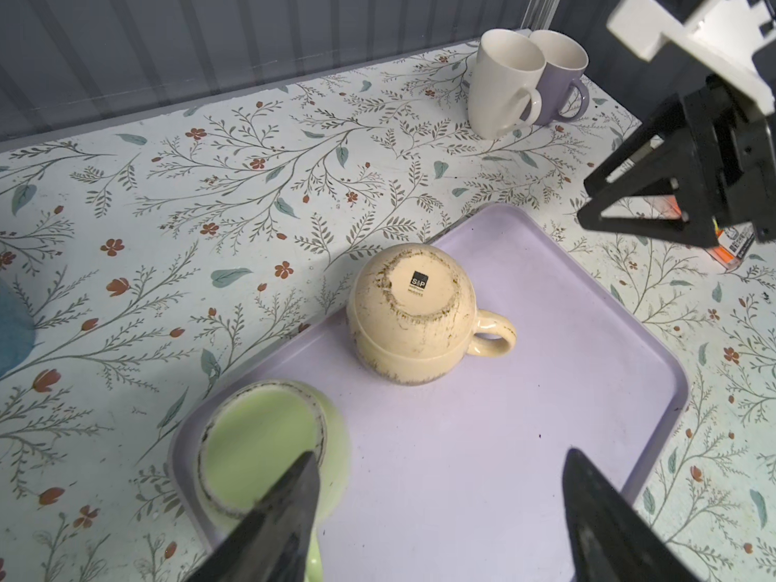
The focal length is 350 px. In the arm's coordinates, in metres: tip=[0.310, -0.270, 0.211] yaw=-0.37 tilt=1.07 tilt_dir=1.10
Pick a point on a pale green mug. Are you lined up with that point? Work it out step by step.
Pale green mug: at (264, 444)
Going straight down, the gripper lands at: (388, 506)
Error right in the image ≈ -0.068 m
Error up in the image ≈ 0.020 m
Image right, in the arm's axes = (cos(yaw), sin(yaw)) = (cos(-0.37), sin(-0.37)) = (0.932, -0.362)
Image up, in the arm's axes = (-sin(yaw), cos(yaw)) = (0.362, 0.932)
Move = error right * image right + error up * image up = -0.068 * (0.932, -0.362) + 0.020 * (0.362, 0.932) = (-0.056, 0.043) m
Target = tip + move = (0.310, -0.270) + (-0.056, 0.043) = (0.254, -0.227) m
Distance to move = sqrt((-0.056)^2 + 0.043^2) = 0.071 m
Lined up (within 0.02 m)? 0.071 >= 0.02, so no
